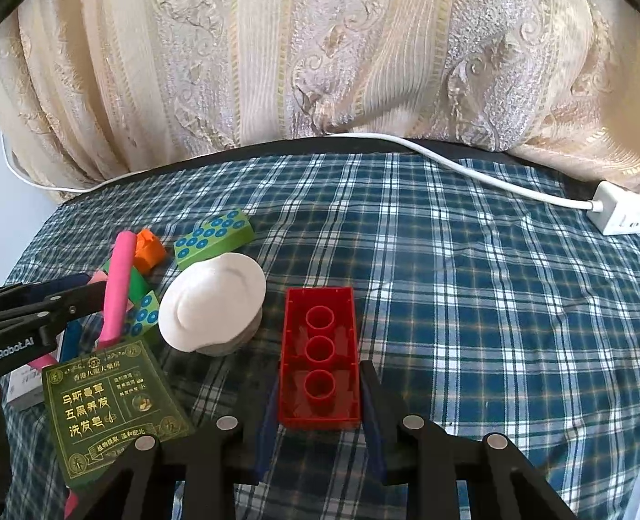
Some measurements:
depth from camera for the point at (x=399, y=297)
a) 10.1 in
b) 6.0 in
b)
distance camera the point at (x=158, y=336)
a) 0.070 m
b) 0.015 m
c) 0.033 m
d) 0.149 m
d)
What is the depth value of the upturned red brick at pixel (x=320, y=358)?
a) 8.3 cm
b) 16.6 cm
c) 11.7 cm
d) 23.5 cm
c)
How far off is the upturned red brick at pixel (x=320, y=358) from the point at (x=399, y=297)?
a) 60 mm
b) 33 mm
a)
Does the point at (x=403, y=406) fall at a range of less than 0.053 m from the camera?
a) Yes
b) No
b)
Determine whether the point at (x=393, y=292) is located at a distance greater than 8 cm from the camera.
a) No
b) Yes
b)
